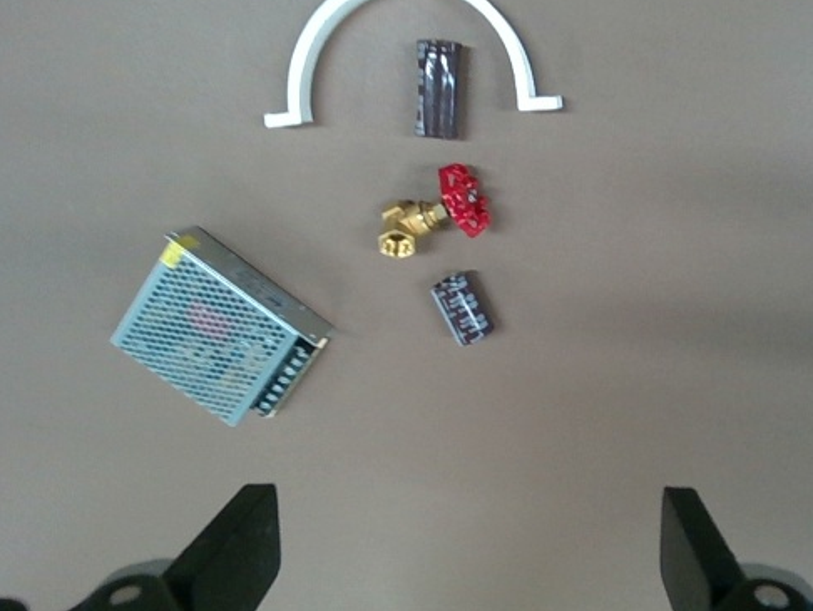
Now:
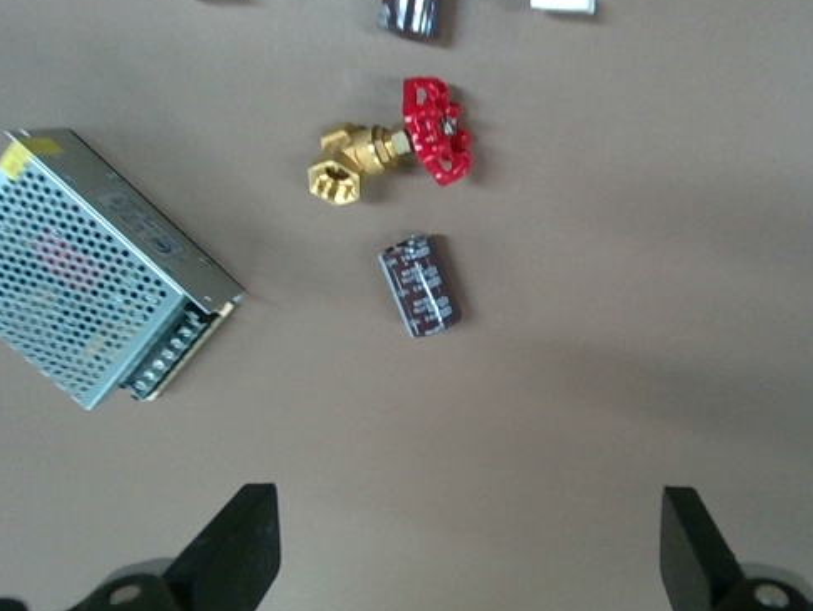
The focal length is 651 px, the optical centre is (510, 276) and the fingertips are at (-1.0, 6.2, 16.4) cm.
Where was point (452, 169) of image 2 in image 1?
[477, 226]
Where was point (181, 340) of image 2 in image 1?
[292, 368]
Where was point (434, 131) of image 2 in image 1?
[462, 201]
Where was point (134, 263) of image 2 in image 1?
[260, 316]
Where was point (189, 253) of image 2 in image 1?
[293, 305]
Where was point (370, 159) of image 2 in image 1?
[420, 225]
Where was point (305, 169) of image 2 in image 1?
[374, 237]
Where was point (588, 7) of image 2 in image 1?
[557, 106]
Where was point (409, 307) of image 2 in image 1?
[456, 325]
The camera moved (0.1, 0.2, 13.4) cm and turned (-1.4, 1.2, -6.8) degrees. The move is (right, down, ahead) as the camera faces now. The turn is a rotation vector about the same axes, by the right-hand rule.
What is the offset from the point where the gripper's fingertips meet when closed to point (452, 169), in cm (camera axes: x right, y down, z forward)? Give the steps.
In image 1: (477, 226)
Lens distortion: small
With the camera's turn undone = (477, 226) rotated by (1.4, -1.2, 6.8) degrees = (470, 206)
Shift in y = 206 - 169 = 37 px
Pixels from centre = 206 - 276 = -70 px
Depth = (focal length * move down - pixels from centre * move ahead) / shift = (651 * 0.2 - (-70) * 13.4) / 37 = (130.2 - (-938)) / 37 = 1068.2 / 37 = 28.9 cm
Right of the camera = (x - centre x) * depth / focal length = (452 - 510) * 28.9 / 651 = -2.6 cm
Down from the camera = (y - centre y) * depth / focal length = (169 - 276) * 28.9 / 651 = -4.8 cm
From the fingertips = (right, down, depth) - fingertips = (-2.6, -4.8, 28.9) - (-1.0, 6.2, 16.4) = (-1.6, -11.0, 12.5) cm
Between the fingers? no
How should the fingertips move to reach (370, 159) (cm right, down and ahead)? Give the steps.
In image 1: (420, 225)
Lens distortion: small
With the camera's turn undone = (420, 225) rotated by (1.4, -1.2, 6.8) degrees = (414, 198)
Shift in x = 414 - 370 = 44 px
Pixels from centre = 414 - 510 = -96 px
Depth = (focal length * move right - pixels from centre * move ahead) / shift = (651 * 0.1 - (-96) * 13.4) / 44 = (65.1 - (-1286.4)) / 44 = 1351.5 / 44 = 30.7 cm
Right of the camera = (x - centre x) * depth / focal length = (370 - 510) * 30.7 / 651 = -6.6 cm
Down from the camera = (y - centre y) * depth / focal length = (159 - 276) * 30.7 / 651 = -5.5 cm
From the fingertips = (right, down, depth) - fingertips = (-6.6, -5.5, 30.7) - (-1.0, 6.2, 16.4) = (-5.6, -11.7, 14.3) cm
Between the fingers? no
